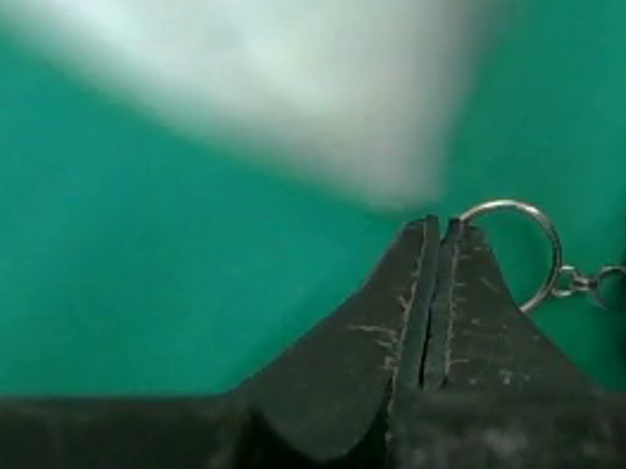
Query: Give the 3D distance separating the spot at pixel (196,36) and the spot at pixel (472,305). [cm] Digits only.
Result: 13.1
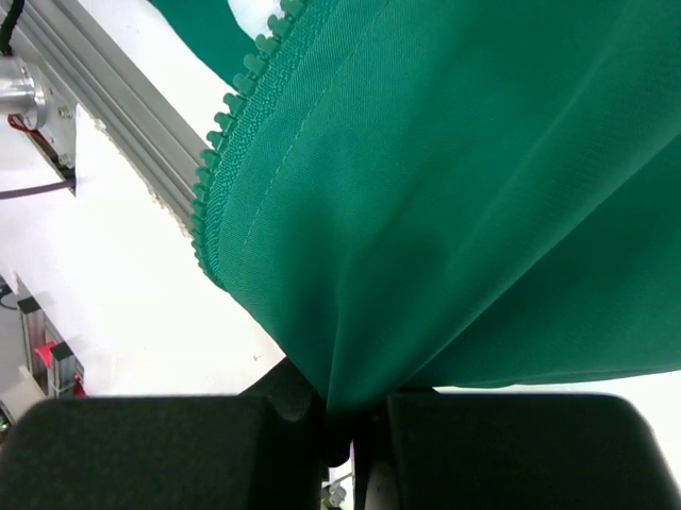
Query: Give the 3D distance separating the spot at pixel (20,58) and the spot at pixel (53,376). [cm] Digits only.
Result: 58.8
